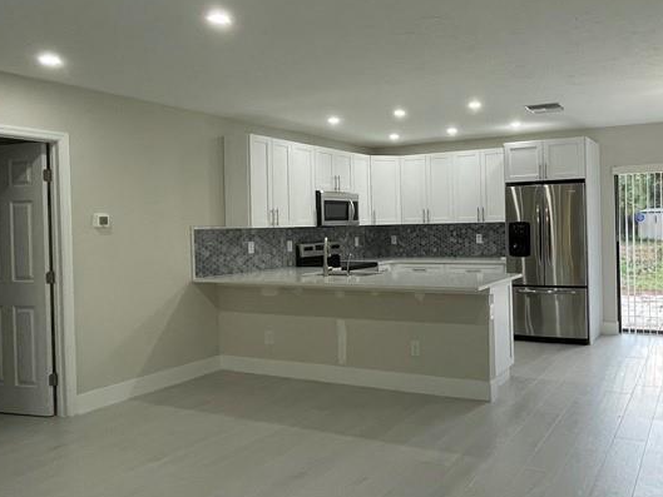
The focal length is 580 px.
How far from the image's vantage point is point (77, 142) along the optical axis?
5074mm

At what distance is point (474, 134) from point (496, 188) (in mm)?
804

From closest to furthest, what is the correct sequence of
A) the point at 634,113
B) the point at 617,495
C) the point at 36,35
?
the point at 617,495
the point at 36,35
the point at 634,113

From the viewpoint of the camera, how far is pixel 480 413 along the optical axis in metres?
4.24

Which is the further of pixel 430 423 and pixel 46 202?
pixel 46 202

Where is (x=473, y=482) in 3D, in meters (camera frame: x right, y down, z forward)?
(0.79, 1.28, 3.11)

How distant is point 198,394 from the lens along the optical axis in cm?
536

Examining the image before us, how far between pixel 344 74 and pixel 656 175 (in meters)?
4.21

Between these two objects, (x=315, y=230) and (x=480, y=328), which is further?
(x=315, y=230)

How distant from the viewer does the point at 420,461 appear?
3.47 meters

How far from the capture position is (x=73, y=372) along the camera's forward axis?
200 inches

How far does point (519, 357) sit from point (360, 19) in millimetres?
4080

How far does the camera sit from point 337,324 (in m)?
5.42

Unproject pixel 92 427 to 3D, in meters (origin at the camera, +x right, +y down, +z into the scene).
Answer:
(-1.67, 1.29, 4.71)

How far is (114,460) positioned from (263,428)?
0.92m

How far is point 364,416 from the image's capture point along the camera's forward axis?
4.41 m

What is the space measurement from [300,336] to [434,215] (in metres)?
2.78

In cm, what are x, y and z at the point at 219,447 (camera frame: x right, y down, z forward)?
(-67, 128, 402)

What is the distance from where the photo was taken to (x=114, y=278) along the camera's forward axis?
5341 millimetres

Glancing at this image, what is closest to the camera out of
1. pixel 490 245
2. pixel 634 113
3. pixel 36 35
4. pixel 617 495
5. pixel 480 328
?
pixel 617 495

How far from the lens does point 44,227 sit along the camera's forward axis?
198 inches

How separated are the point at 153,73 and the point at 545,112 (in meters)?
3.65

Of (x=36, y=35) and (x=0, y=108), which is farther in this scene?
(x=0, y=108)
